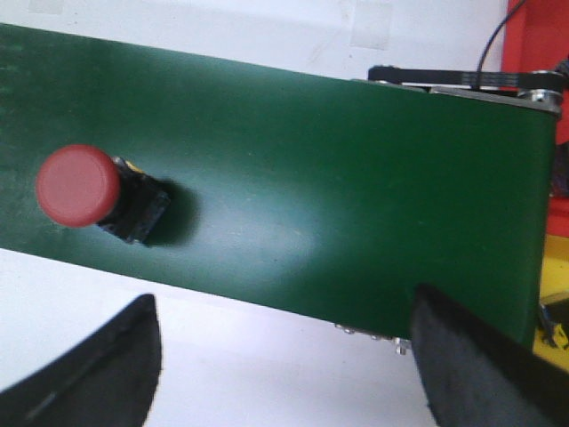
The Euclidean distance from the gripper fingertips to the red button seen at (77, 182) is 13.3 cm.
